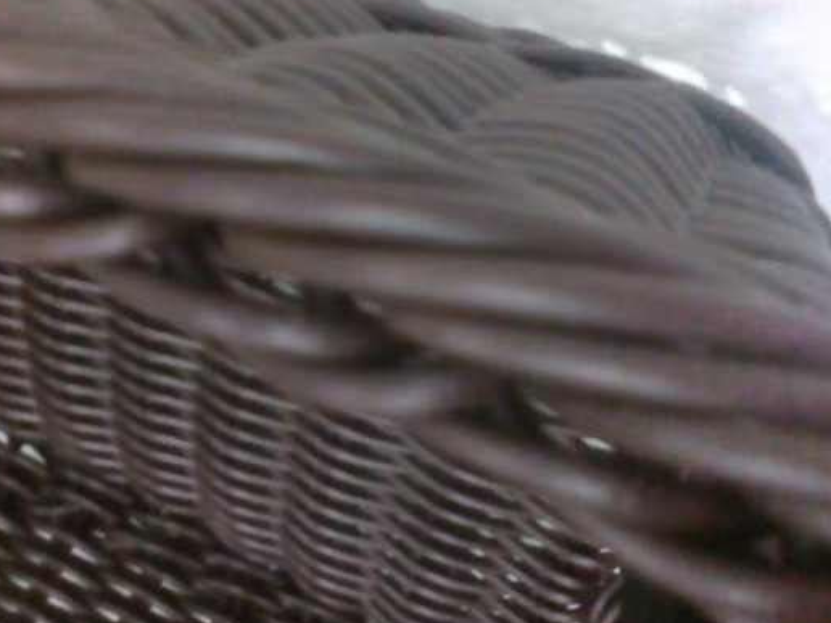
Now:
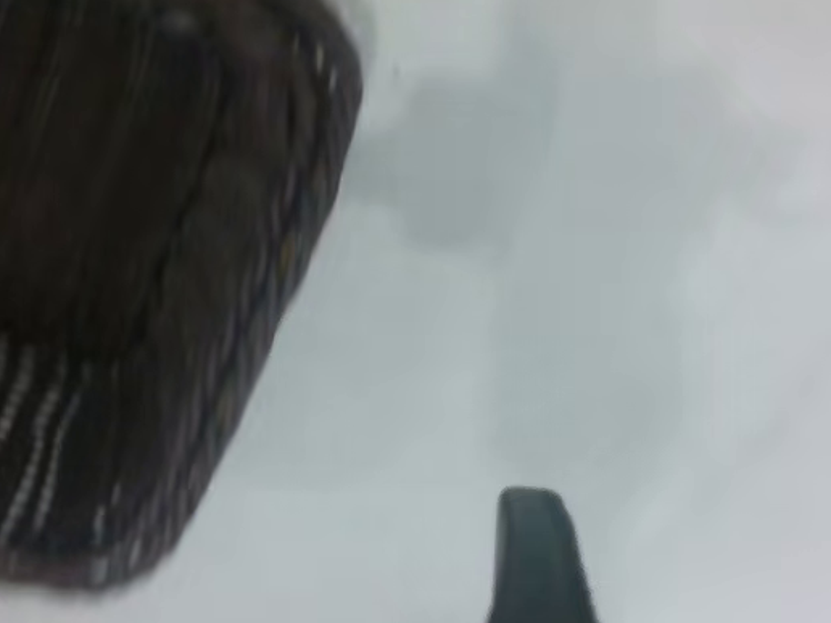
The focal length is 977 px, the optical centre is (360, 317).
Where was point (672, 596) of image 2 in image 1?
out of view
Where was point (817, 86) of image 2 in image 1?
out of view
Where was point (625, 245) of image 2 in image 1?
out of view
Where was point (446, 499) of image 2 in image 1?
out of view
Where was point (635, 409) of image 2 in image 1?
out of view
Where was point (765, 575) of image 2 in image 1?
out of view
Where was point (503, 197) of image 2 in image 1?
out of view
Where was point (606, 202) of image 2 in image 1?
out of view
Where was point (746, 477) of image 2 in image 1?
out of view
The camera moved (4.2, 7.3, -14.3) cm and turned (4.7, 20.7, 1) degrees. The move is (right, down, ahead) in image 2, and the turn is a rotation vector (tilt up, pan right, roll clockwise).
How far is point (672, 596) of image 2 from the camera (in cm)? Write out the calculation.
Same point in image 1: out of view, so can't triangulate
Depth by eye ≈ 40.2 cm
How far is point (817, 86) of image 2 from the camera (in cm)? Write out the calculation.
Same point in image 1: out of view, so can't triangulate
Depth by eye ≈ 33.4 cm
